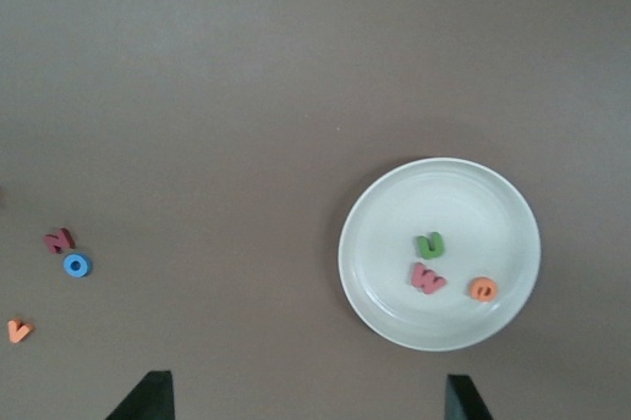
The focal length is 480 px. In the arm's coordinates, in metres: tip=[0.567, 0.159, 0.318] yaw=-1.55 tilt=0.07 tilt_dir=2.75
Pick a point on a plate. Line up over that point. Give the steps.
Plate: at (402, 308)
Going straight down, the gripper lands at: (340, 215)
Offset right in the picture ≈ 0.065 m
Offset up in the picture ≈ -0.099 m
Picture right, in the arm's axes = (cos(yaw), sin(yaw)) = (cos(-1.55), sin(-1.55)) = (0.021, -1.000)
Picture up, in the arm's axes = (-sin(yaw), cos(yaw)) = (1.000, 0.021)
Move = offset right × picture right + offset up × picture up = 0.065 × (0.021, -1.000) + (-0.099) × (1.000, 0.021) = (-0.098, -0.067) m
Target = tip + move = (0.567, 0.159) + (-0.098, -0.067) = (0.469, 0.092) m
Length of the move = √((-0.098)² + (-0.067)²) = 0.119 m
Lined up before moving (within 0.02 m)? 0.119 ≥ 0.02, so no
